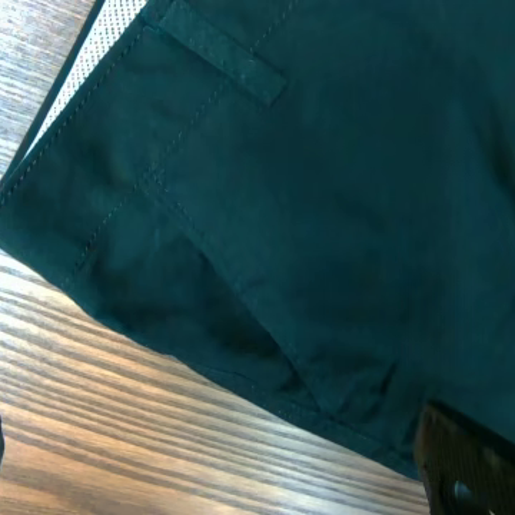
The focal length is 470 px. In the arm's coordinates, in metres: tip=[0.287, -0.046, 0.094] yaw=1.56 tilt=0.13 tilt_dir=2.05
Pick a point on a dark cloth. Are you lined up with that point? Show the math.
Dark cloth: pixel (336, 190)
Spot straight below the gripper: (183, 250)
Error right in the image: about 0.063 m
Error up in the image: about 0.022 m
Image right, in the arm's axes = (cos(yaw), sin(yaw)) = (cos(1.56), sin(1.56)) = (0.011, 1.000)
Image up, in the arm's axes = (-sin(yaw), cos(yaw)) = (-1.000, 0.011)
Move = error right * image right + error up * image up = 0.063 * (0.011, 1.000) + 0.022 * (-1.000, 0.011) = (-0.021, 0.063) m
Target = tip + move = (0.287, -0.046) + (-0.021, 0.063) = (0.266, 0.017) m
Distance to move = sqrt((-0.021)^2 + 0.063^2) = 0.066 m
Lined up (within 0.02 m)? 0.066 >= 0.02, so no
